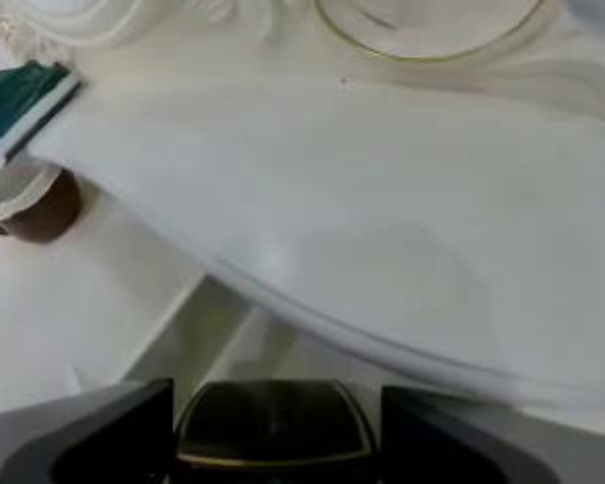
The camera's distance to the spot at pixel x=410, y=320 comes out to 0.08 m.
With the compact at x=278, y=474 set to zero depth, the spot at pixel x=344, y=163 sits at 0.05 m.
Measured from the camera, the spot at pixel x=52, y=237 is 0.28 m away.
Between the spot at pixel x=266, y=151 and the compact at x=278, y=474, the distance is 0.13 m.
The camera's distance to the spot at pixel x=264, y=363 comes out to 0.17 m.
